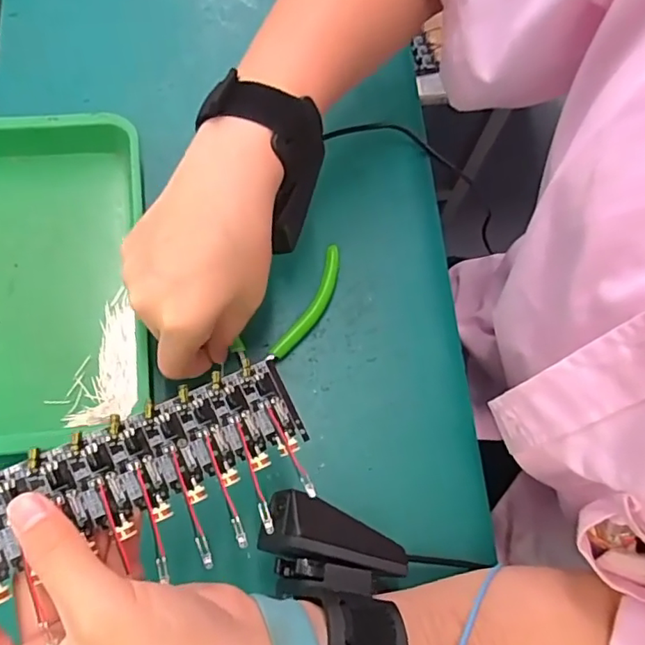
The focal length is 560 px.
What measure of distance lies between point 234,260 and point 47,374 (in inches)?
5.61

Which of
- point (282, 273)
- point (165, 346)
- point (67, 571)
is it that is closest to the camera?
point (67, 571)

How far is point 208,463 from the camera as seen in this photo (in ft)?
0.75

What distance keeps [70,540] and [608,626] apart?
0.771 feet

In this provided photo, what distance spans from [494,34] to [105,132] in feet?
0.77

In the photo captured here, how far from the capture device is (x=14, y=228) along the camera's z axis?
13.52 inches

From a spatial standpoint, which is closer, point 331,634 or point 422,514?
point 331,634

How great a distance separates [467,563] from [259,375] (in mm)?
155

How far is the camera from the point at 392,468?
32.3 cm

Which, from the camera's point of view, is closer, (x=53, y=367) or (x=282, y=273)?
(x=53, y=367)

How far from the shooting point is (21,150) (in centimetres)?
35.8

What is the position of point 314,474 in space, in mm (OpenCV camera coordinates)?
(-5, 88, 312)

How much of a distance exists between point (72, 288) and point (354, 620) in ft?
0.83

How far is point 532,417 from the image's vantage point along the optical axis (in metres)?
0.26

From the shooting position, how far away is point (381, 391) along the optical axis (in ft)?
1.13

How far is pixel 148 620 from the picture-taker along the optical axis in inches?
6.70

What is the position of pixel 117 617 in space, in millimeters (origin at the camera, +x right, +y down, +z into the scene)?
(-66, 95, 167)

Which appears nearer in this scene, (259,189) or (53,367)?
(259,189)

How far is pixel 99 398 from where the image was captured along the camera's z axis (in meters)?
0.31

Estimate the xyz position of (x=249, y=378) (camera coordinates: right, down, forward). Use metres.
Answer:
(-0.034, 0.026, 0.250)

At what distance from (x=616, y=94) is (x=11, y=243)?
0.33m

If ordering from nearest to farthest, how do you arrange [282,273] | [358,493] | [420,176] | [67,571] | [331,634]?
[67,571] < [331,634] < [358,493] < [282,273] < [420,176]

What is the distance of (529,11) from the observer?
271 millimetres
